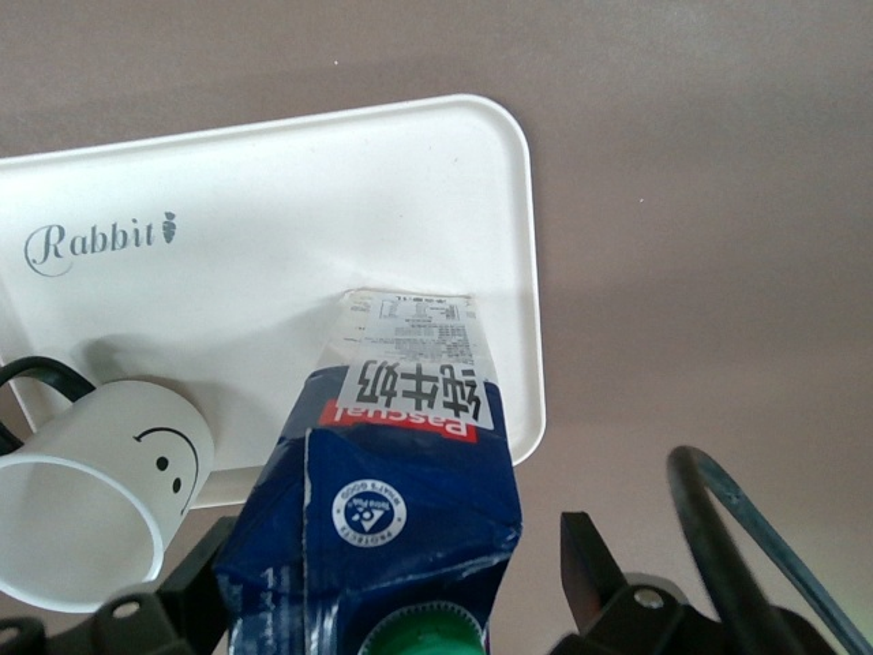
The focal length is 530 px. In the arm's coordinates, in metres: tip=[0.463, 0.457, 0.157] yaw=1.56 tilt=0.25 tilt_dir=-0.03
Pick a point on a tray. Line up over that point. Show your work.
Tray: at (186, 262)
Going straight down, the gripper lands at: (419, 336)
Offset right in the picture ≈ -0.127 m
Offset up in the picture ≈ 0.048 m
Picture right, in the arm's axes = (cos(yaw), sin(yaw)) = (cos(1.56), sin(1.56)) = (0.011, 1.000)
Picture up, in the arm's axes = (-sin(yaw), cos(yaw)) = (-1.000, 0.011)
Move = offset right * picture right + offset up * picture up = -0.127 * (0.011, 1.000) + 0.048 * (-1.000, 0.011) = (-0.049, -0.126) m
Goal = tip + move = (0.463, 0.457) + (-0.049, -0.126) = (0.414, 0.331) m
Length of the move = sqrt((-0.049)^2 + (-0.126)^2) = 0.135 m
Lined up already (within 0.02 m)? 0.135 >= 0.02, so no
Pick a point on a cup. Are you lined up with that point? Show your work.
Cup: at (98, 467)
Going straight down, the gripper lands at: (419, 336)
Offset right in the picture ≈ -0.144 m
Offset up in the picture ≈ -0.027 m
Picture right, in the arm's axes = (cos(yaw), sin(yaw)) = (cos(1.56), sin(1.56)) = (0.011, 1.000)
Picture up, in the arm's axes = (-sin(yaw), cos(yaw)) = (-1.000, 0.011)
Move = offset right * picture right + offset up * picture up = -0.144 * (0.011, 1.000) + (-0.027) * (-1.000, 0.011) = (0.025, -0.144) m
Goal = tip + move = (0.463, 0.457) + (0.025, -0.144) = (0.488, 0.313) m
Length of the move = sqrt(0.025^2 + (-0.144)^2) = 0.146 m
Lined up (within 0.02 m)? 0.146 >= 0.02, so no
